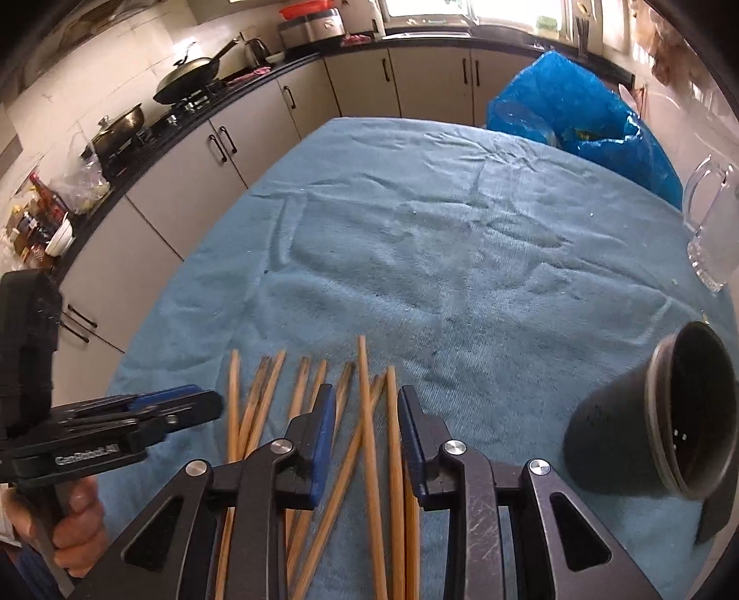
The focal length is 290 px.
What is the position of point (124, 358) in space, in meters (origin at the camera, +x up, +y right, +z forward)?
(-0.046, -0.280, 0.241)

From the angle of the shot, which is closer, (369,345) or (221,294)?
(369,345)

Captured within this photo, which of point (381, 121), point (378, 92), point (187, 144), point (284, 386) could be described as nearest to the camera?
point (284, 386)

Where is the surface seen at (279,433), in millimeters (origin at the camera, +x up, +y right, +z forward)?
(-78, -58, 178)

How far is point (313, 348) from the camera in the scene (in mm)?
204

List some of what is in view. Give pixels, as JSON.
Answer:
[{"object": "glass mug", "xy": [711, 231]}, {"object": "dark grey holder cup", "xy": [647, 434]}, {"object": "blue plastic bag", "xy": [578, 106]}, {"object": "dark phone", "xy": [716, 508]}]

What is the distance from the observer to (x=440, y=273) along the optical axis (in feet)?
0.70

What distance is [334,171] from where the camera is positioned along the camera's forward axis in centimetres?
31.5

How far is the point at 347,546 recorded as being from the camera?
0.13 meters

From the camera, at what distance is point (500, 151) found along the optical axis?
28.4 centimetres

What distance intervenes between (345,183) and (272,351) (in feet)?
0.68

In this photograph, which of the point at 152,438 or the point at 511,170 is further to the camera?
the point at 511,170

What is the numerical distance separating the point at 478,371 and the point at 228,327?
204mm

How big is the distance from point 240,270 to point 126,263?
0.73m

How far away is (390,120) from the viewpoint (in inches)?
14.45

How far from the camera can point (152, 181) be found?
618 mm

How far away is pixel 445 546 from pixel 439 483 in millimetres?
110

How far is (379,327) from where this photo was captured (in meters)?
0.20
